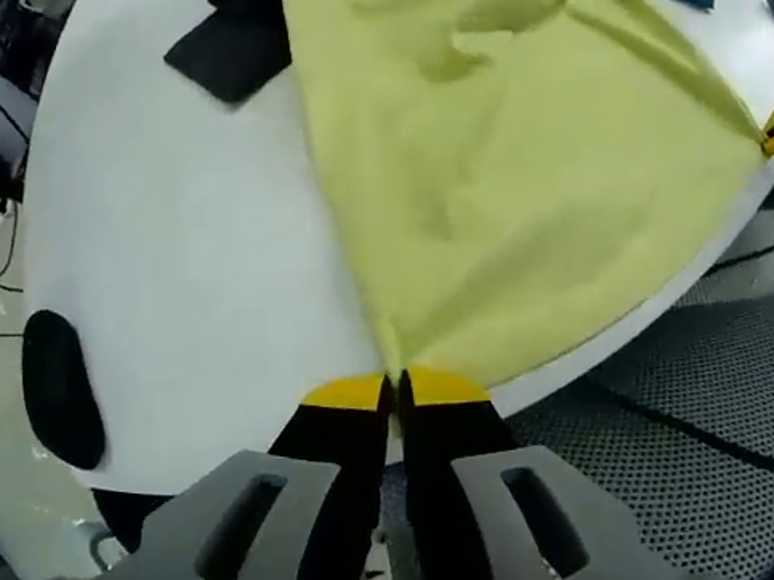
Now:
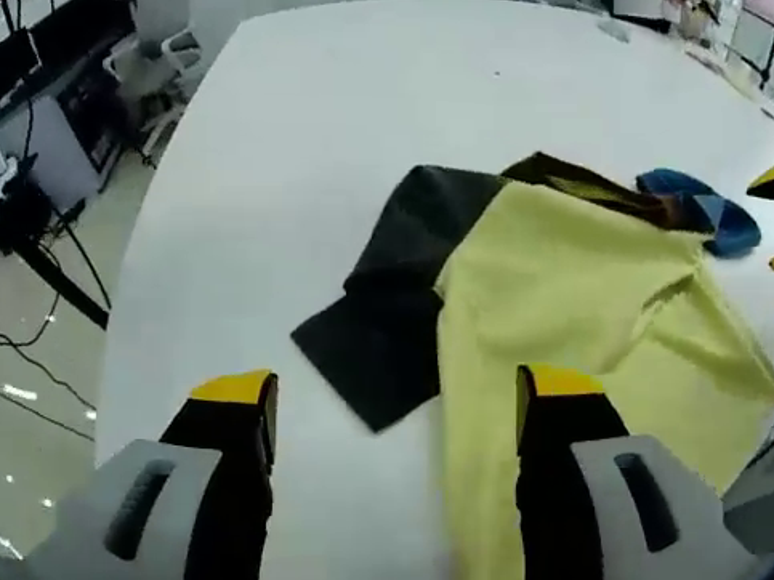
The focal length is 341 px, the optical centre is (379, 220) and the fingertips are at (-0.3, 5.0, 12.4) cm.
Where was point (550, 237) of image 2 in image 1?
out of view
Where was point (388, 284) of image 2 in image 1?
out of view
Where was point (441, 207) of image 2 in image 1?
out of view
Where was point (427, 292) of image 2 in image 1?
out of view
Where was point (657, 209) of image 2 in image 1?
out of view
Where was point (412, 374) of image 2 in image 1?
[270, 50]
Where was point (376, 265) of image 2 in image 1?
out of view
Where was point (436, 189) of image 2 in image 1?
out of view
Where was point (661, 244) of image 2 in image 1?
out of view
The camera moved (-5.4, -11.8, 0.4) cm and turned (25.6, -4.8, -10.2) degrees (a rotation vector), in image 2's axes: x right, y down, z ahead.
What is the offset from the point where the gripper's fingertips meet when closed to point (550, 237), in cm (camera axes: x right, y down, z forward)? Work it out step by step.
In image 1: out of view, so can't triangulate
Estimated depth ≈ 23.0 cm
Right of the camera ≈ 12.7 cm
Down from the camera ≈ 1.3 cm
From the fingertips = (right, down, depth) - fingertips = (12.7, 1.3, 23.0) - (-0.3, 5.0, 12.4) = (13.0, -3.7, 10.6) cm
Between the fingers? no
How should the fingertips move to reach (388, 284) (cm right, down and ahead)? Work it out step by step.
In image 1: out of view, so can't triangulate
Estimated depth ≈ 22.3 cm
Right of the camera = (x - centre x) × depth / focal length = (388 - 379) × 22.3 / 341 = 0.6 cm
Down from the camera = (y - centre y) × depth / focal length = (284 - 220) × 22.3 / 341 = 4.2 cm
From the fingertips = (right, down, depth) - fingertips = (0.6, 4.2, 22.3) - (-0.3, 5.0, 12.4) = (0.9, -0.8, 9.9) cm
Between the fingers? no
